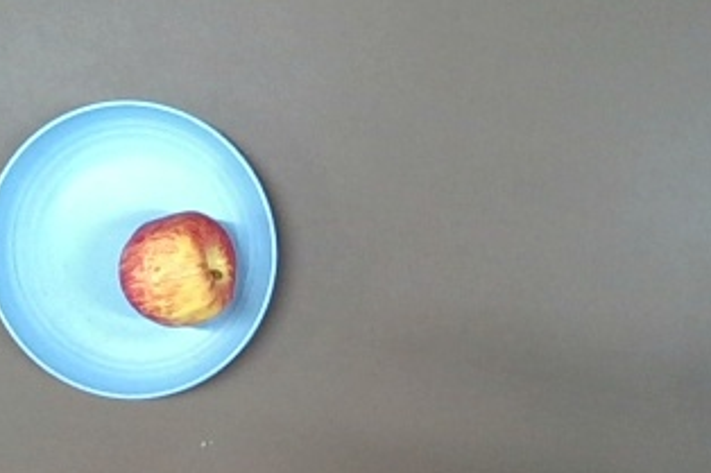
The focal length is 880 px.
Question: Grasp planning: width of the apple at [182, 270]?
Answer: I'd put it at 7cm.

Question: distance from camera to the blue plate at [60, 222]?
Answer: About 61cm from the camera.

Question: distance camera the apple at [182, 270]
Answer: That's 54cm.

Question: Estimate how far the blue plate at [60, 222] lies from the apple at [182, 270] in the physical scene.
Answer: Around 12cm, point to point.

